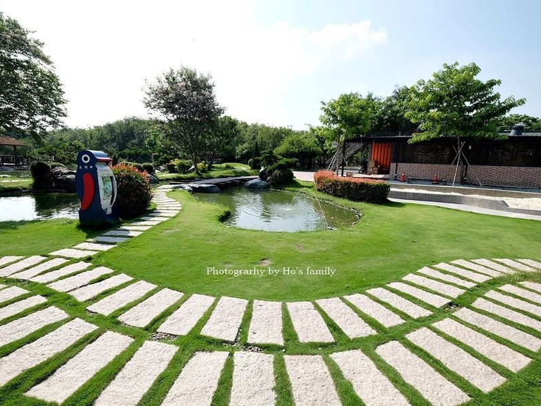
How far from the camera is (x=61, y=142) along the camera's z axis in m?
26.0

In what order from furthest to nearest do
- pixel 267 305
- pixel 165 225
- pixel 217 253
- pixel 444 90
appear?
pixel 444 90
pixel 165 225
pixel 217 253
pixel 267 305

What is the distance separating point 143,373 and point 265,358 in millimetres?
876

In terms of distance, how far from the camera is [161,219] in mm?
6857

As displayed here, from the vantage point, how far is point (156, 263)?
396cm

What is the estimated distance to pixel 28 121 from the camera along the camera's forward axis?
1380 cm

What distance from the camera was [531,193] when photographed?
1119 cm

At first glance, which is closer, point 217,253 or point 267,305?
point 267,305

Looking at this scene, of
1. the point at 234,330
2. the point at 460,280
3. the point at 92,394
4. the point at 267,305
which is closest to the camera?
the point at 92,394

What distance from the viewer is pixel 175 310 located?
9.08 ft

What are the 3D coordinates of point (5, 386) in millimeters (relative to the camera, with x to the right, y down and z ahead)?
(-1725, 1190, 1770)

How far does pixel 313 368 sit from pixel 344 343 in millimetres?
407

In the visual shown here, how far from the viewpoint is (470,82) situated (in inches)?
509

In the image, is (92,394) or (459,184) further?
(459,184)

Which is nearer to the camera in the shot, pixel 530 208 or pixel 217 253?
pixel 217 253

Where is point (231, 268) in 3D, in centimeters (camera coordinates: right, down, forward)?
(-55, 93, 391)

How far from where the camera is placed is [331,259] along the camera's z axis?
4393mm

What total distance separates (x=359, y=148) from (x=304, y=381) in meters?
20.8

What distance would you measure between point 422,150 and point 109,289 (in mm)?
17707

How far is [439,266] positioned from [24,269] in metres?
5.79

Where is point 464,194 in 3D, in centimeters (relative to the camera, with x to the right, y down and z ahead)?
(840, -35, 1210)

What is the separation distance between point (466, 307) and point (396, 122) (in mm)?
28274

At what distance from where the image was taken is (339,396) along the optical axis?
1.79 meters
